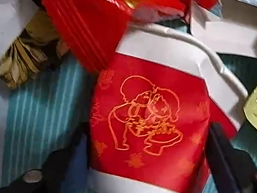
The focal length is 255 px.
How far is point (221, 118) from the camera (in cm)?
12.1
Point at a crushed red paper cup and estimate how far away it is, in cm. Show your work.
Pixel: (151, 124)
Edges: (95, 86), (203, 147)
Span in the image = sqrt((203 - 95)^2 + (147 - 86)^2) = 124 px
Physical span: about 5.3 cm
Distance = focal length * physical span / span in the image = 255 * 5.3 / 124 = 10.9 cm
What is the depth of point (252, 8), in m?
0.14
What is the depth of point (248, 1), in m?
0.12
